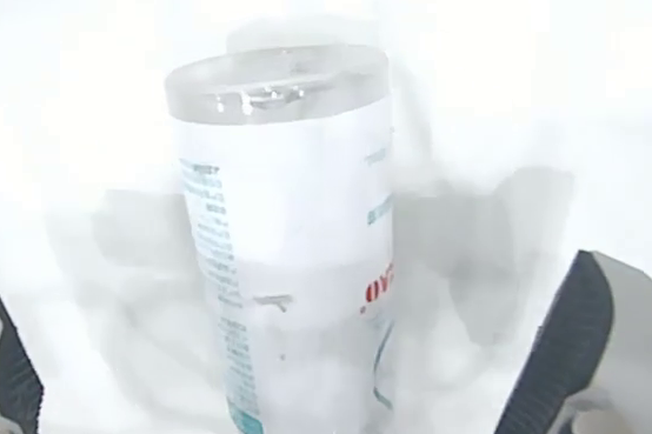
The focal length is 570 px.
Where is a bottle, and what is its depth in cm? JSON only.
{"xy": [284, 137], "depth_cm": 8.1}
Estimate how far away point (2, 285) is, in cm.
15.4
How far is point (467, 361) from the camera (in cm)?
14.4
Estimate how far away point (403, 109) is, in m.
0.117
